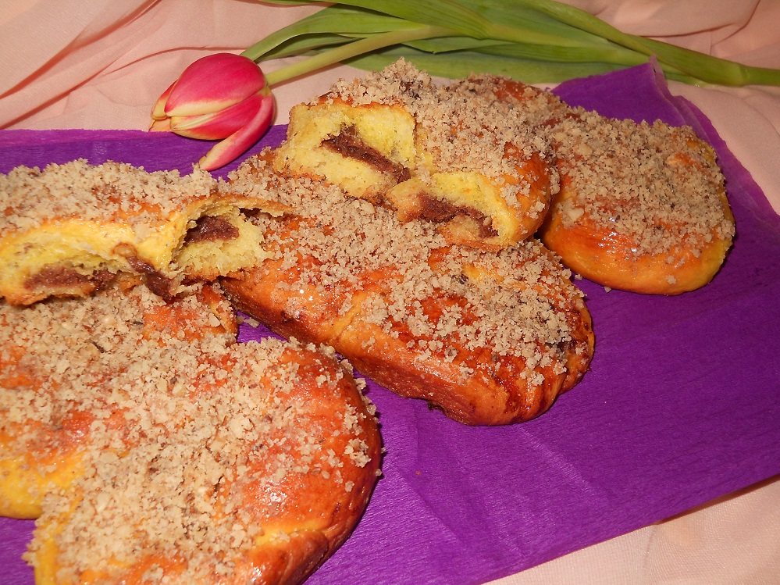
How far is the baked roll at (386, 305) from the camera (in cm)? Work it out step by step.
Edge pixels: (229, 189), (585, 308)
True span ≈ 15.1 cm
Apparent span = √((585 - 229)² + (308 - 189)²) = 375 px
Focal length ≈ 920 px
Depth = focal length × true span / apparent span = 920 × 15.1 / 375 = 37.0 cm
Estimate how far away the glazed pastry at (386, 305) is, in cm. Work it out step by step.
Edge pixels: (229, 188), (588, 310)
True span ≈ 15.2 cm
Apparent span = √((588 - 229)² + (310 - 188)²) = 379 px
Depth = focal length × true span / apparent span = 920 × 15.2 / 379 = 36.9 cm
